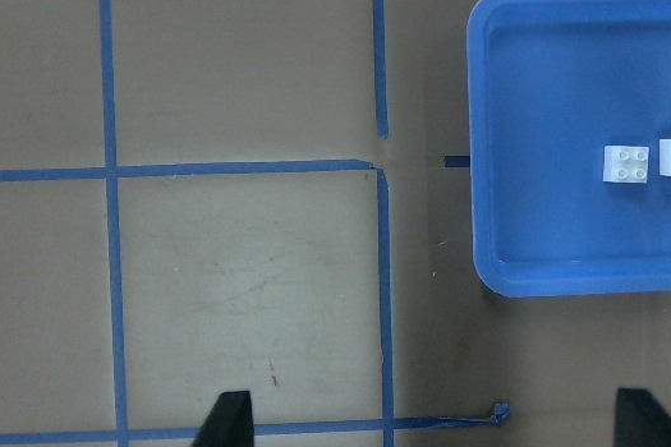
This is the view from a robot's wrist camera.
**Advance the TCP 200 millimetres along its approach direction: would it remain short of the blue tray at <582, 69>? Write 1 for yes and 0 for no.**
1

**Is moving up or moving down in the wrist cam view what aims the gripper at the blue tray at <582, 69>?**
Up.

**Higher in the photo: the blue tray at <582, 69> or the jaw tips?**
The blue tray at <582, 69>.

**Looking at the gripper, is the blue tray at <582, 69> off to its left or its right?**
Right.

